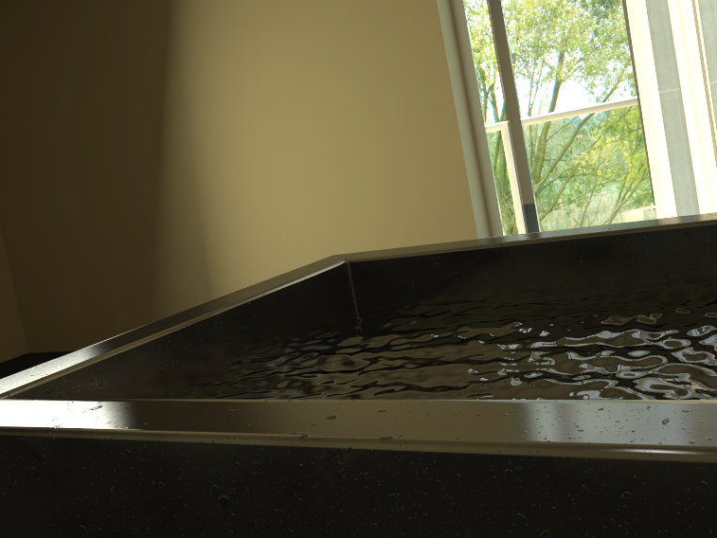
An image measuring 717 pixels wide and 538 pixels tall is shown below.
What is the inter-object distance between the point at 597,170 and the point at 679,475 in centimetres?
349

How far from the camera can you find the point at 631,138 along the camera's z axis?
12.3 ft

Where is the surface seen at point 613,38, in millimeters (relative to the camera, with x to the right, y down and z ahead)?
(1126, -1020, 3705)

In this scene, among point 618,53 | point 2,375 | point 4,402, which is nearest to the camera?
point 4,402

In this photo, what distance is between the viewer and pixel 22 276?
5848 mm

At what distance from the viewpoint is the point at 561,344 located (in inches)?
50.0

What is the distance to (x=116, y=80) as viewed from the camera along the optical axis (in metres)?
5.02

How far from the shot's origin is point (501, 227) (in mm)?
4151

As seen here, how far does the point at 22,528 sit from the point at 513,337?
2.54 ft

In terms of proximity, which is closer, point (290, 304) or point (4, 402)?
point (4, 402)

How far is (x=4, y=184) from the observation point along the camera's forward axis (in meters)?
5.75

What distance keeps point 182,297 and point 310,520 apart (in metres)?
4.53

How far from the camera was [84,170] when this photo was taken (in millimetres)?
5314

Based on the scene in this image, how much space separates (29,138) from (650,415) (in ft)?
18.2

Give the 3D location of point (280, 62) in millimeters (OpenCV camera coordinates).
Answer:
(-412, -1093, 4399)

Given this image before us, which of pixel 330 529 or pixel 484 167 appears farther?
pixel 484 167

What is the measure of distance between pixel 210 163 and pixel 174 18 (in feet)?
2.78

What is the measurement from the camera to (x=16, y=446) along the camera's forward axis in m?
0.89

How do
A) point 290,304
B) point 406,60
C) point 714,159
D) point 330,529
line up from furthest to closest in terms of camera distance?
1. point 406,60
2. point 714,159
3. point 290,304
4. point 330,529

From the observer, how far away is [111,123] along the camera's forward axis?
5111 millimetres

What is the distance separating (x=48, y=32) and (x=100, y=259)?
58.3 inches

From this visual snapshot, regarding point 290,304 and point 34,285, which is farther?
point 34,285

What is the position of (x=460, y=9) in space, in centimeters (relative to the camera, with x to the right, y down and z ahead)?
(49, -125, 401)
